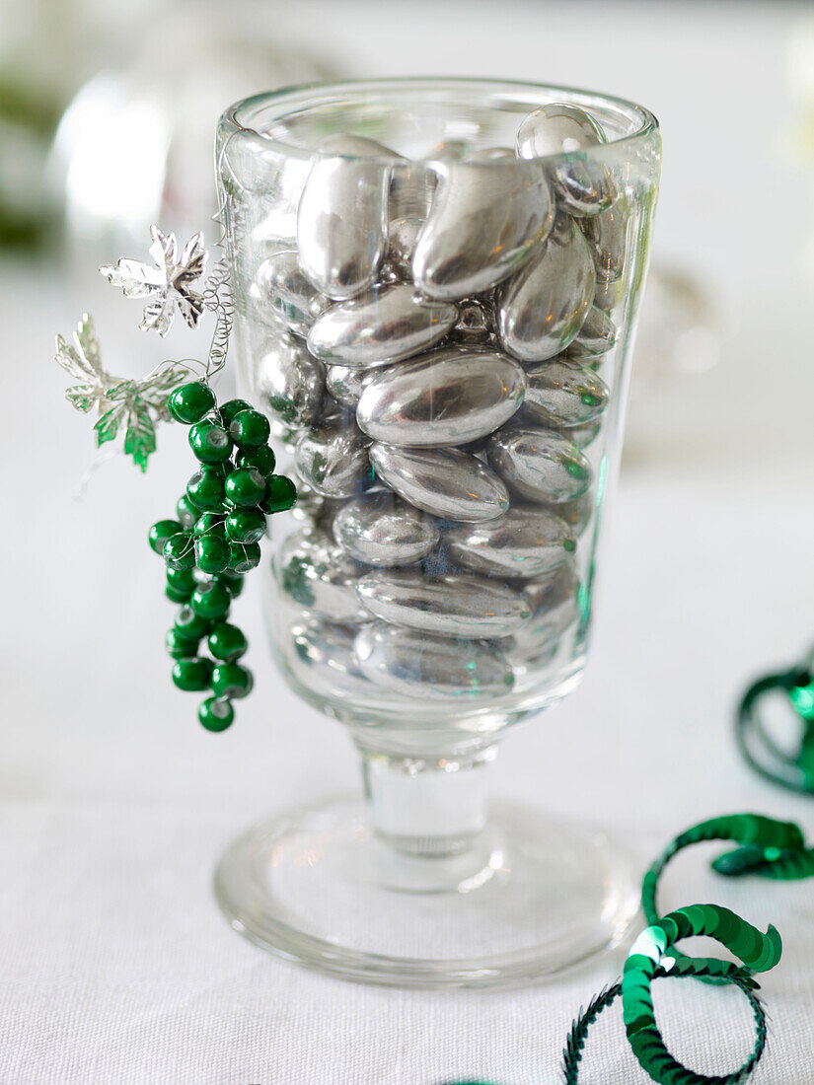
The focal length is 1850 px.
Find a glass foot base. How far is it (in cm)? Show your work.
Location: (426, 899)
Edges: (215, 892), (635, 908)
Apparent span = sqrt((635 - 215)**2 + (908 - 892)**2) = 420 px
True span ~ 7.4 cm
Distance from the camera = focal length * true span / apparent span = 1850 * 7.4 / 420 = 32.6 cm
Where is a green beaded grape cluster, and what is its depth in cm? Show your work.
Location: (215, 543)
Edges: (205, 726), (231, 400)
Apparent span = sqrt((231 - 205)**2 + (726 - 400)**2) = 327 px
True span ~ 5.0 cm
Distance from the camera = focal length * true span / apparent span = 1850 * 5.0 / 327 = 28.3 cm
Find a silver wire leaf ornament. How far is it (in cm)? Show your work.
Location: (117, 394)
Edges: (58, 335), (154, 451)
Apparent span = sqrt((154 - 58)**2 + (451 - 335)**2) = 151 px
True span ~ 2.3 cm
Distance from the camera = focal length * true span / apparent span = 1850 * 2.3 / 151 = 28.2 cm
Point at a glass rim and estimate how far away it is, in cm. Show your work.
Location: (432, 83)
Edges: (224, 111), (653, 115)
Apparent span = sqrt((653 - 224)**2 + (115 - 111)**2) = 429 px
True span ~ 7.0 cm
Distance from the camera = focal length * true span / apparent span = 1850 * 7.0 / 429 = 30.2 cm
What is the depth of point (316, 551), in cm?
29.5
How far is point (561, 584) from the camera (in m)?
0.30
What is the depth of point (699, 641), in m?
0.41
